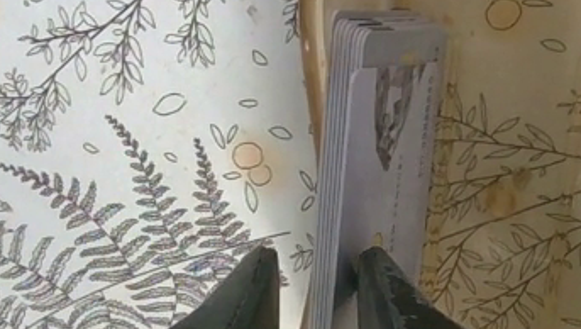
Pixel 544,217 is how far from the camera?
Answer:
approximately 18.7 cm
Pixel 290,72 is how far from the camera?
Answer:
approximately 19.8 cm
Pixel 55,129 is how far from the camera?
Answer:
approximately 22.2 cm
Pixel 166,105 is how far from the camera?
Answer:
approximately 21.0 cm
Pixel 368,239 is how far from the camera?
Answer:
approximately 15.1 cm
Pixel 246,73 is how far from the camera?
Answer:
approximately 20.2 cm
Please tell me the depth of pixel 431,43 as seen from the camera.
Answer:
approximately 17.1 cm
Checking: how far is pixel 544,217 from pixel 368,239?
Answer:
approximately 6.1 cm
